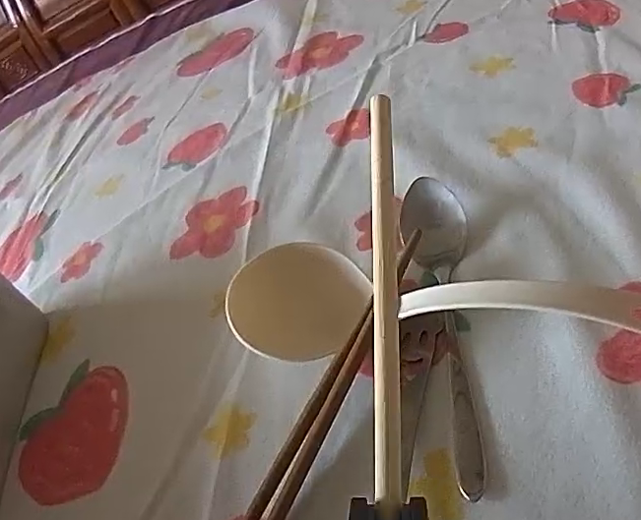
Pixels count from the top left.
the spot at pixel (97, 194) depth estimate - 43.9 centimeters
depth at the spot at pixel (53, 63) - 134.9 centimeters
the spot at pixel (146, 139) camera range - 46.6 centimeters
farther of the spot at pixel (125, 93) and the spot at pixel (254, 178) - The spot at pixel (125, 93)
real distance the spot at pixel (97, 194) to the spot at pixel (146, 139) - 6.1 centimeters
